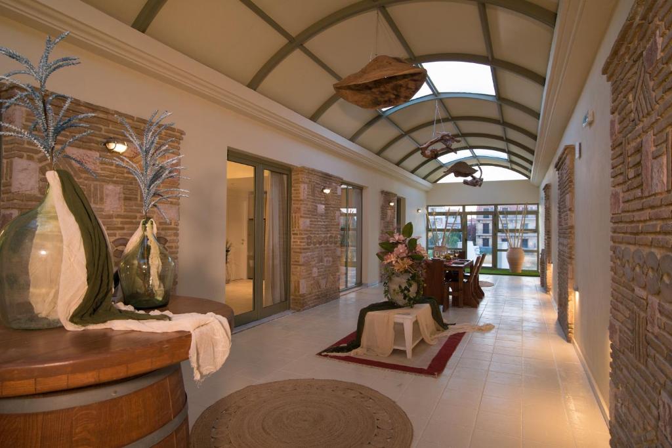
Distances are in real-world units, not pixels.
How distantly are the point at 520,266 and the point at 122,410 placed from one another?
12889 mm

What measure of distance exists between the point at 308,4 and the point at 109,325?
13.6 feet

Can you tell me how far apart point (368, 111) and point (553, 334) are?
4.81 meters

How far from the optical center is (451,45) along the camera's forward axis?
5023mm

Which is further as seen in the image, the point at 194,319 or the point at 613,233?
the point at 613,233

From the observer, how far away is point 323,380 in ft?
11.0

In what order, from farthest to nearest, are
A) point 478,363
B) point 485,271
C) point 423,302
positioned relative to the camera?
point 485,271, point 423,302, point 478,363

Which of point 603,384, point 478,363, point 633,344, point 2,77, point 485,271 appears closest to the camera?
point 2,77

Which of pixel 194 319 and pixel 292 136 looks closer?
pixel 194 319

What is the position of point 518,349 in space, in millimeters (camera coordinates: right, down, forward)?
(2109, 1459, 4266)

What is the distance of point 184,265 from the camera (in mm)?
4156

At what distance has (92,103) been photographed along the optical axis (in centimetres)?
331

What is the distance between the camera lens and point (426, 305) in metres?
4.45

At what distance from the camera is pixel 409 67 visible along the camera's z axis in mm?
2775

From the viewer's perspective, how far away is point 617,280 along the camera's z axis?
7.42ft

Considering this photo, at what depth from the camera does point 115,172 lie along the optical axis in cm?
344

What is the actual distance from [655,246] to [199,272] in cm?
410

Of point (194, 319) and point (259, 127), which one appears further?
point (259, 127)

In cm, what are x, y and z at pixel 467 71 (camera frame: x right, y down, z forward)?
(212, -245, 593)

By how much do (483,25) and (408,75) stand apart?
218cm

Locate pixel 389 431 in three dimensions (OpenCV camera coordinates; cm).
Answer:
(36, 142, 251)

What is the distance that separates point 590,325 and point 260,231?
4.22 m

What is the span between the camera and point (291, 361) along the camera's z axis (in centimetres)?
384
